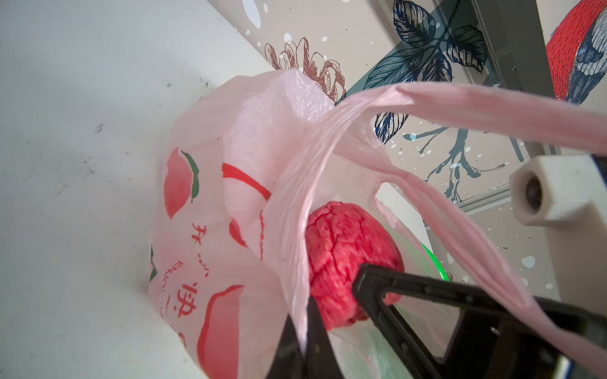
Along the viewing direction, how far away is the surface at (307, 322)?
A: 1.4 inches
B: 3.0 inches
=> B
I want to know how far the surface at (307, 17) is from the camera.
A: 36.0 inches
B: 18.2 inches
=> B
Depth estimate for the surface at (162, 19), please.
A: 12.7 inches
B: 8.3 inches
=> A
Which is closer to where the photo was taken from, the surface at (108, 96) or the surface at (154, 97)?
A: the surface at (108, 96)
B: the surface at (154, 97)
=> A
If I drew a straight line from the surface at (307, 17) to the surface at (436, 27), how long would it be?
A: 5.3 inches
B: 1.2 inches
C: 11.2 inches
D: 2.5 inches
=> C
